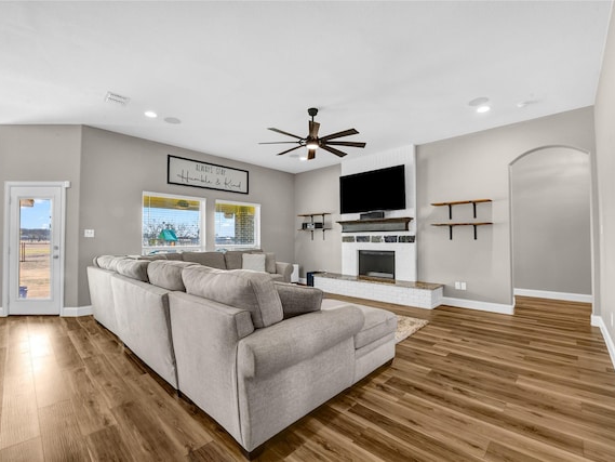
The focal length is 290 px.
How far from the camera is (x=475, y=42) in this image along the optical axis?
98.6 inches

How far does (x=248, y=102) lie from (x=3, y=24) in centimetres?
214

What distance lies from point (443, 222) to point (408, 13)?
3535mm

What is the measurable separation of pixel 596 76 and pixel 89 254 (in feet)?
22.7

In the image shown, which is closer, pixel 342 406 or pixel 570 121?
pixel 342 406

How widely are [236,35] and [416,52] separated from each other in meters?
1.63

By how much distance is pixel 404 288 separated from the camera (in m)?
4.80

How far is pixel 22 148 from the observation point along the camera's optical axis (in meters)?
4.46

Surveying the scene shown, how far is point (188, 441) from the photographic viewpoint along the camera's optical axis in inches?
64.7

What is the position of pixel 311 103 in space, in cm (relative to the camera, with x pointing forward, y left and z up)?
(367, -6, 163)

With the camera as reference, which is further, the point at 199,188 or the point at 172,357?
the point at 199,188

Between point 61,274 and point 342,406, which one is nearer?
point 342,406

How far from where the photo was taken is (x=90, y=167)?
4532 millimetres

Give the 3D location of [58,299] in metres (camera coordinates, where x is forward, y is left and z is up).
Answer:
(4.39, 3.72, -1.02)

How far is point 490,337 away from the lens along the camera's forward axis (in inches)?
130

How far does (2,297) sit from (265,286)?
16.6 feet

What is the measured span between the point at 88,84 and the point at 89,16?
4.17 ft

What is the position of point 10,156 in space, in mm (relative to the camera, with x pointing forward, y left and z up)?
(4419, 4463, 1120)

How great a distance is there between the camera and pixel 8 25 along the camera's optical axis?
238 centimetres

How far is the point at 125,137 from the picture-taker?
4.90 m

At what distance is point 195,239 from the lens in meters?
5.84

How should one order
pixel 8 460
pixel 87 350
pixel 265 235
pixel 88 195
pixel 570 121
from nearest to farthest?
pixel 8 460
pixel 87 350
pixel 570 121
pixel 88 195
pixel 265 235

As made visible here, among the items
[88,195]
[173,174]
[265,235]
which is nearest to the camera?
[88,195]
